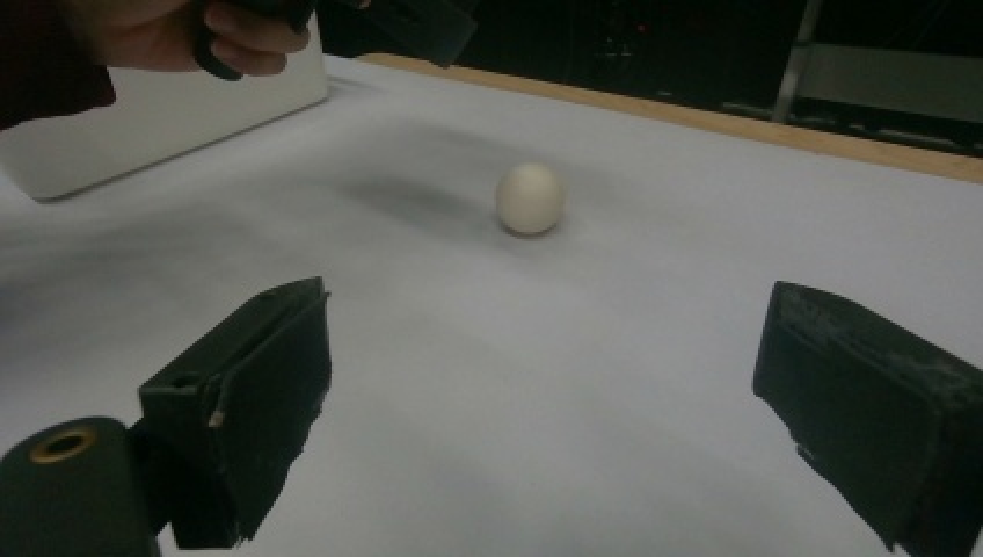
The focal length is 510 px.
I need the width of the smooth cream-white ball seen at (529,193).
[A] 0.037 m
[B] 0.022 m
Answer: [A] 0.037 m
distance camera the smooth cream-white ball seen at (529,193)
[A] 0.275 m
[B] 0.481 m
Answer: [A] 0.275 m
